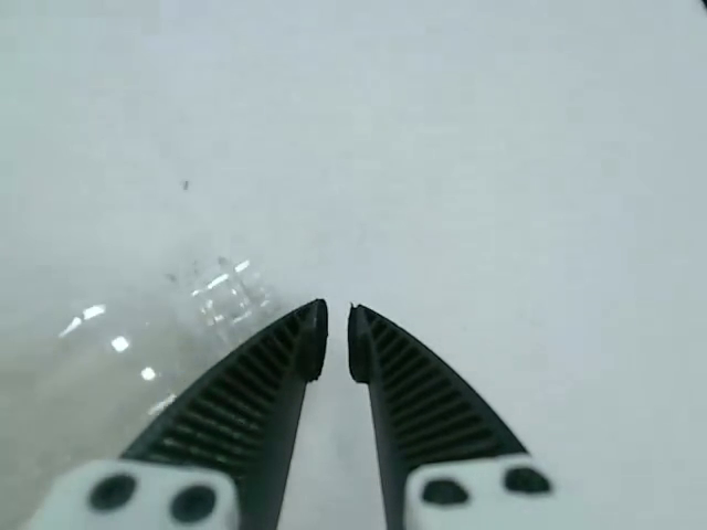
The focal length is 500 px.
<question>If you stretched a string from the point at (313, 499) straight to the point at (106, 441), how long would it be, in millimetres? Reply in plain English.</question>
<answer>I'd say 64 mm.</answer>
<question>If you stretched a string from the point at (545, 314) straight to the point at (6, 361), how long would it be, in millimetres? Reply in plain English.</question>
<answer>I'd say 175 mm.</answer>
<question>If you stretched a string from the point at (382, 350) straight to the point at (255, 388), how long would it be, in millimetres? Reply in plain English.</question>
<answer>I'd say 28 mm.</answer>
